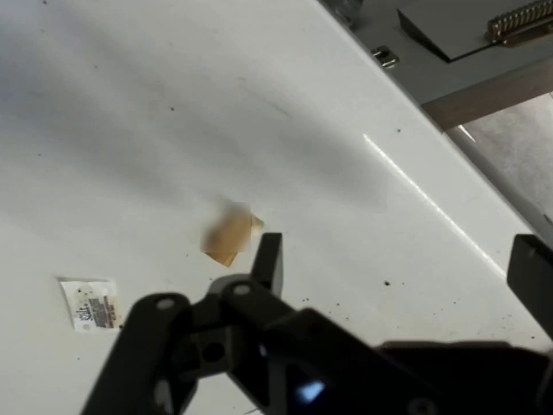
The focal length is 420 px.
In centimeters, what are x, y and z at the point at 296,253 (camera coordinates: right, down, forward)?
(1.0, 2.4, 21.7)

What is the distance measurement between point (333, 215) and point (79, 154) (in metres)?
0.12

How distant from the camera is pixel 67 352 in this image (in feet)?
0.85

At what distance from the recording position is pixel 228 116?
0.600 ft

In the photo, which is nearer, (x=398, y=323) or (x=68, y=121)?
(x=68, y=121)

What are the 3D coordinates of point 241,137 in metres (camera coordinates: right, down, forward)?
(-0.015, -0.031, 0.187)

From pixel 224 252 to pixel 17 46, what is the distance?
12.0 centimetres

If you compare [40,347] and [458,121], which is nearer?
[458,121]

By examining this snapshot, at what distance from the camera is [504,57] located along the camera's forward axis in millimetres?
224

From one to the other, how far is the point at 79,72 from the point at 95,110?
0.052 feet

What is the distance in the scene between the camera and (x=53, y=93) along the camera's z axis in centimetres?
18.3

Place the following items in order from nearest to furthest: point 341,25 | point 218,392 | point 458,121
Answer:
point 341,25 < point 458,121 < point 218,392

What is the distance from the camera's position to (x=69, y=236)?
0.715 ft

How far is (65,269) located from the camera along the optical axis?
8.98 inches

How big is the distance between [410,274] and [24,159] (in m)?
0.19

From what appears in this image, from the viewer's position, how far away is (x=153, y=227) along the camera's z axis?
21.3 cm

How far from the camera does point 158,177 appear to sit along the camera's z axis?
0.20 meters

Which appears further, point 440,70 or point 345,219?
point 440,70

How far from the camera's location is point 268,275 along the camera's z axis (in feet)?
0.42

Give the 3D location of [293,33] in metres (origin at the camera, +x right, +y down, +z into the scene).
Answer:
(0.007, -0.068, 0.165)

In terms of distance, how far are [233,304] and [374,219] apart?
0.371 ft

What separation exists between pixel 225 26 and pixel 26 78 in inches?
3.30

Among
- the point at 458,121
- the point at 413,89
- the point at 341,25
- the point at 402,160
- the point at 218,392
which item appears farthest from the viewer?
the point at 218,392
